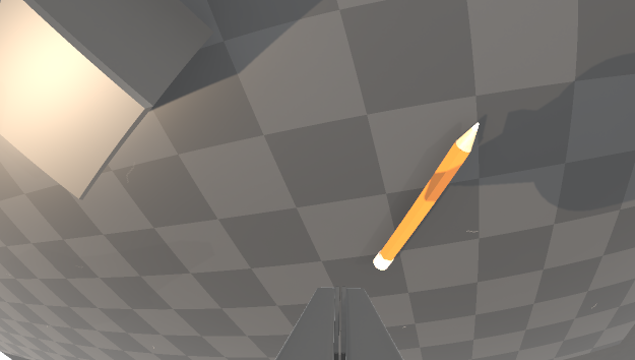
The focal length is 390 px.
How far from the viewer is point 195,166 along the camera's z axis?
0.514 ft

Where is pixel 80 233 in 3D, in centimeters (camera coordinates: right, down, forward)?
(-13.8, 3.1, 19.9)

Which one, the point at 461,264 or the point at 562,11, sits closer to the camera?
the point at 562,11

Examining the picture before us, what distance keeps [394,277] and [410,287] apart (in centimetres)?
1.4

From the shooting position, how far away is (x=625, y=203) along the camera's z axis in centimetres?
15.1

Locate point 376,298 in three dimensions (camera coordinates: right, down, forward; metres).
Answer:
(0.033, 0.067, 0.212)

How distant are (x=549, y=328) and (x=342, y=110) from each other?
23.0 cm

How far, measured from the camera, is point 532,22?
0.105 meters

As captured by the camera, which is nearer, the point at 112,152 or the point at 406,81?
the point at 112,152

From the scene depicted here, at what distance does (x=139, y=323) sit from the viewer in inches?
10.62

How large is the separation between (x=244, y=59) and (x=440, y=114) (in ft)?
0.229

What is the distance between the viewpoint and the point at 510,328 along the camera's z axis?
0.234 metres

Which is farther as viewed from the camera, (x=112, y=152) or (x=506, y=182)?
(x=506, y=182)

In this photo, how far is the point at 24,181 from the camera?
0.175m

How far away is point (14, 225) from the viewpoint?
204 millimetres

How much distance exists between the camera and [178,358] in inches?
12.20

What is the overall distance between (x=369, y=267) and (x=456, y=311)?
7.3cm
